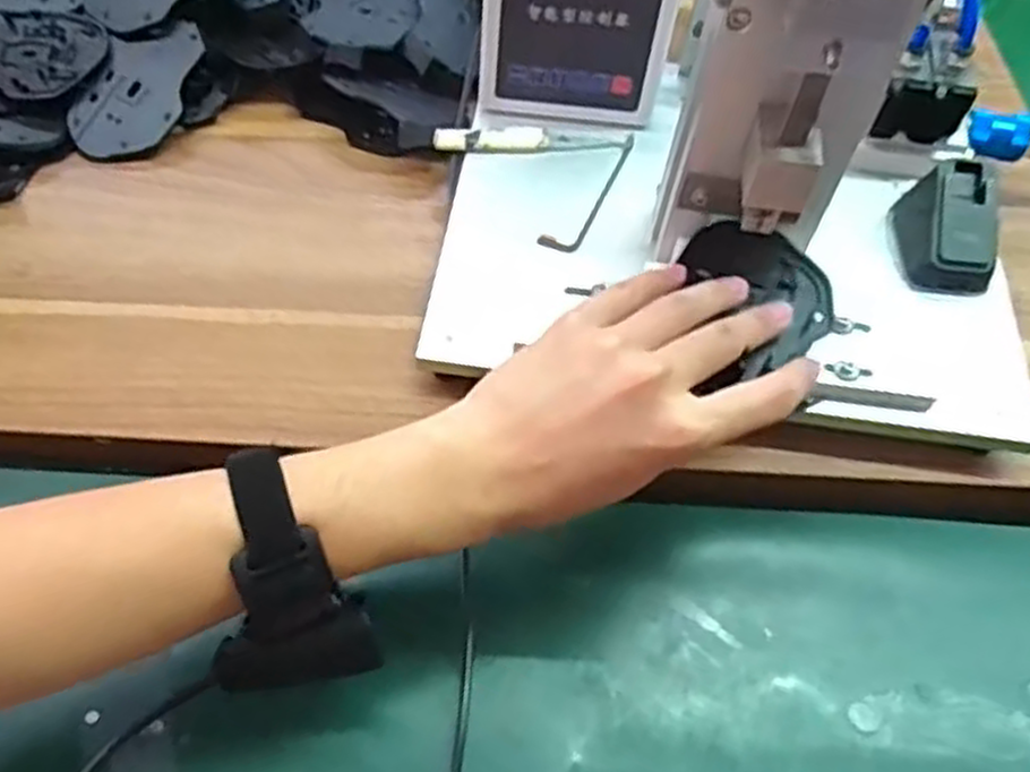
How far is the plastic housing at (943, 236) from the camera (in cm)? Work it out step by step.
Edges: (947, 160), (948, 295)
Physical size: about 7.2 cm
Size in the image = sqrt((948 - 947)^2 + (295 - 160)^2) = 135 px
Focal length: about 860 px
Distance = focal length * physical size / size in the image = 860 * 7.2 / 135 = 45.9 cm
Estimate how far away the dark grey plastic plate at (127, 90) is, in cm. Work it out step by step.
Edges: (181, 21), (97, 160)
Physical size: about 10.9 cm
Size in the image = sqrt((181 - 97)^2 + (160 - 21)^2) = 162 px
Distance = focal length * physical size / size in the image = 860 * 10.9 / 162 = 57.9 cm
